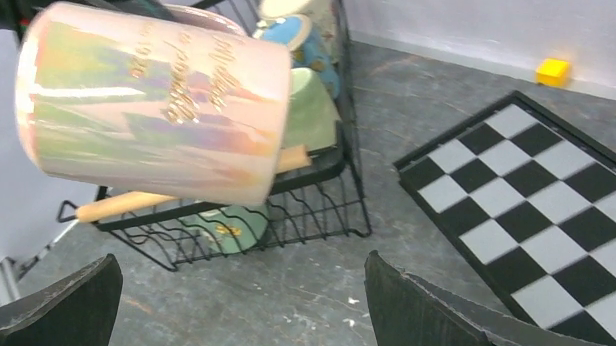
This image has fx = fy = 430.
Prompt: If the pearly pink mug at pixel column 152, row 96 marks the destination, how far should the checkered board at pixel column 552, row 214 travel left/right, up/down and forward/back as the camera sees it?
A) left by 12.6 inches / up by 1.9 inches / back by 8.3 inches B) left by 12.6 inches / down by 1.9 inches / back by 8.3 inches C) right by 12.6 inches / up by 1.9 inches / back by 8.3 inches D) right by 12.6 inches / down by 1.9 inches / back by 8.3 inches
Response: A

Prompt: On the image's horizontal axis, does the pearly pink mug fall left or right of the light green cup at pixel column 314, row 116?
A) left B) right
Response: A

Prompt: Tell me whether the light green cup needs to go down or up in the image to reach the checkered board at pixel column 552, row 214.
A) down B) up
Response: A

